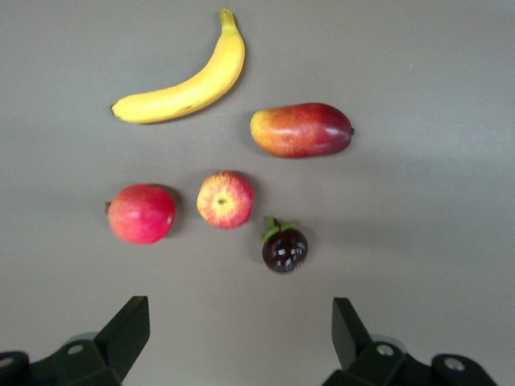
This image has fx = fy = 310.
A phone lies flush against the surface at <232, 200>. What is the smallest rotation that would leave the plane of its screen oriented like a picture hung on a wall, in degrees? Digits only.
87
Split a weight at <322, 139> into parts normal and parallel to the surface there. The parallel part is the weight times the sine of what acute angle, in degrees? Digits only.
17
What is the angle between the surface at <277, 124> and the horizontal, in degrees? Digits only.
20
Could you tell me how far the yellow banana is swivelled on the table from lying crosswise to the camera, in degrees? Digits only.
40
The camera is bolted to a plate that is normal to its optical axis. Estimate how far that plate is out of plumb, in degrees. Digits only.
79
